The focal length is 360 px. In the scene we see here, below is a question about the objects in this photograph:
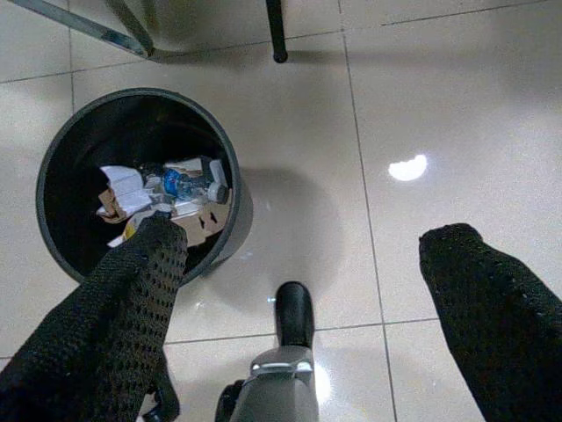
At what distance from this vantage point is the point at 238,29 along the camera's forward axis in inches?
25.89

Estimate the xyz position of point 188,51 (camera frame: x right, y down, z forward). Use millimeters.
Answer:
(-171, -289, 661)

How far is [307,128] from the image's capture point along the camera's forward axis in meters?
0.633

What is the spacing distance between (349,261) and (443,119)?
29.7cm

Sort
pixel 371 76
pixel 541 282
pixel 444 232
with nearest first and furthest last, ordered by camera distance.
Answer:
pixel 541 282 < pixel 444 232 < pixel 371 76

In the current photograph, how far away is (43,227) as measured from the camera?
422 mm

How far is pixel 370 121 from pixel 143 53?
43.9 cm

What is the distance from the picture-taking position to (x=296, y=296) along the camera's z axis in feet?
1.913

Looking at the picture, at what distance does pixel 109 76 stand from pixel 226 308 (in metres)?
0.485

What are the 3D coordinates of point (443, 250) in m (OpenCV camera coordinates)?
(0.040, 0.011, 0.087)

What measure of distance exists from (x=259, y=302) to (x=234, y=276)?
0.063 meters

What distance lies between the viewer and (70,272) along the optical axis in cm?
40.2

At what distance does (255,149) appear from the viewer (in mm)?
640

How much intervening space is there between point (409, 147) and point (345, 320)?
12.48 inches

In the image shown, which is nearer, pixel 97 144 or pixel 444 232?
pixel 444 232

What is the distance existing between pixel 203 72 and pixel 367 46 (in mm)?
302

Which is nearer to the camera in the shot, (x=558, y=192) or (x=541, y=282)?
(x=541, y=282)

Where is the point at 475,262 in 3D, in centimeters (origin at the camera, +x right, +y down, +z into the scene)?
(4.1, 1.2, 7.5)

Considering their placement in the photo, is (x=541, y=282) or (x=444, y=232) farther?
(x=444, y=232)

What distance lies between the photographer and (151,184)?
527 millimetres

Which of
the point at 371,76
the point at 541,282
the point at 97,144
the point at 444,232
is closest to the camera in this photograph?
the point at 541,282

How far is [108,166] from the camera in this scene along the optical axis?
0.509 meters

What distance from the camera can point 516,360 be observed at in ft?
0.211
